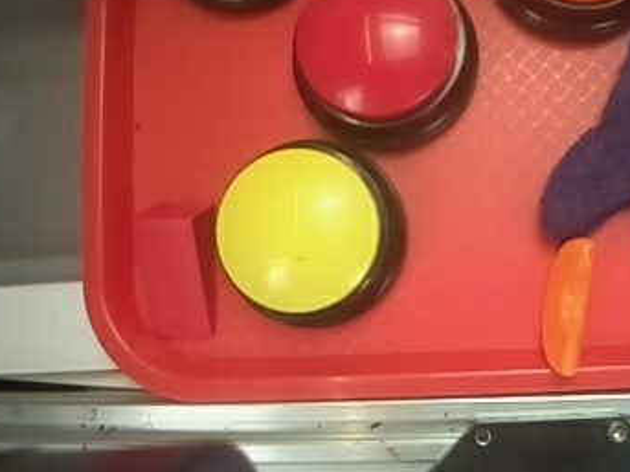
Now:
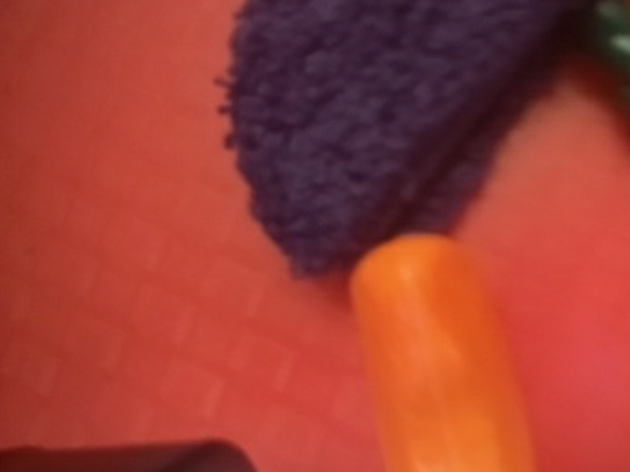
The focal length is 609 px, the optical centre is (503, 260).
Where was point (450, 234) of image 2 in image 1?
[584, 241]
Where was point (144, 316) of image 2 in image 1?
[486, 234]
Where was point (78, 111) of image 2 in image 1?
[485, 166]
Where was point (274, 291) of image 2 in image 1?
[528, 240]
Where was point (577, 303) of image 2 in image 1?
[614, 273]
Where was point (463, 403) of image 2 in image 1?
[583, 282]
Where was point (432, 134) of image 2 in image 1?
[594, 214]
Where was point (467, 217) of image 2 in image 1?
[590, 238]
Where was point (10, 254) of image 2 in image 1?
[449, 201]
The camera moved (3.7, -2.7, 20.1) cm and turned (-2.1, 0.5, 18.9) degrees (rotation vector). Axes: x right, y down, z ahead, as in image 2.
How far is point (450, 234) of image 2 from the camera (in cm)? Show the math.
Same point in image 1: (584, 241)
Lens distortion: small
Corrected for the turn = (584, 241) rotated by (2.1, -0.5, -18.9) degrees = (565, 195)
Shift in x = 565 - 450 = 115 px
Pixels from centre = 565 - 503 = 62 px
Depth = (focal length * move right - pixels from centre * move ahead) / shift = (609 * 3.7 - 62 * 20.1) / 115 = (2253.3 - 1246.2) / 115 = 1007.1 / 115 = 8.8 cm
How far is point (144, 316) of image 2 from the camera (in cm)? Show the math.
Same point in image 1: (486, 234)
Lens distortion: too large to triangulate
Depth: about 8.7 cm
